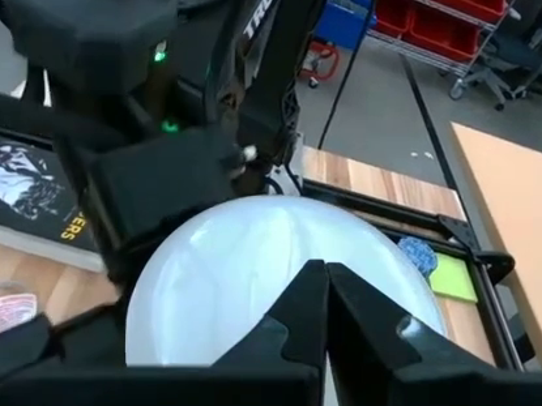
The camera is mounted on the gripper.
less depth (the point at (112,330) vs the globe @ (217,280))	globe @ (217,280)
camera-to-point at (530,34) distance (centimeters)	309
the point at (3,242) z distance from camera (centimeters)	43
